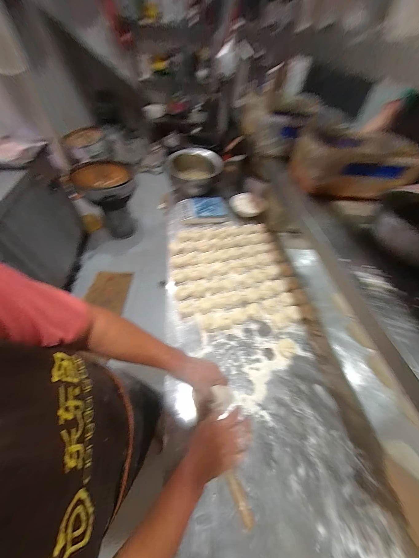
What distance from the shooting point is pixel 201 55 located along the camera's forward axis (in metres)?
0.999

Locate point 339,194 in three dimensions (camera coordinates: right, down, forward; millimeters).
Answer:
(348, -226, 496)

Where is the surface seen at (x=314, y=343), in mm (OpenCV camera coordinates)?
(323, 197, 570)

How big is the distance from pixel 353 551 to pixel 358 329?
47.3 centimetres

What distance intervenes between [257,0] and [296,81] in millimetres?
475

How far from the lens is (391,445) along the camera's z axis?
0.424 metres

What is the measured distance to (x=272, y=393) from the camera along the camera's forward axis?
48.6 cm

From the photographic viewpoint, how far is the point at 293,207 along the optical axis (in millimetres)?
766

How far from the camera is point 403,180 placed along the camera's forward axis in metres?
0.447

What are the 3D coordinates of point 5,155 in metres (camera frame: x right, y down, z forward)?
(-0.840, -0.510, 0.766)

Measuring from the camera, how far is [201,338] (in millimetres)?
557

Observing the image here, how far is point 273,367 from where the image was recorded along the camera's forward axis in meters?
0.523

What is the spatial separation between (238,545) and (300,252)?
0.829 meters

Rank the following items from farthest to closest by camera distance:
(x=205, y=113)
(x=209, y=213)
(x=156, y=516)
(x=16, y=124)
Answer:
(x=205, y=113) > (x=16, y=124) > (x=209, y=213) > (x=156, y=516)

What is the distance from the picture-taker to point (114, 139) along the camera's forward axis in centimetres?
181.3

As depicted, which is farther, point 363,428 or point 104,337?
point 363,428

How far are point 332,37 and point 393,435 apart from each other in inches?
50.70

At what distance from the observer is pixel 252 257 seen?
73.4 centimetres

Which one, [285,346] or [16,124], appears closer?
[285,346]

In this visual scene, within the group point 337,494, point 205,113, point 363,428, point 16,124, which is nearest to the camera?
point 337,494

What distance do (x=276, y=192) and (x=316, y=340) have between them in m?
0.616

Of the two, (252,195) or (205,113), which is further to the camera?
(205,113)

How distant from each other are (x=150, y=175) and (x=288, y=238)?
1.885 m
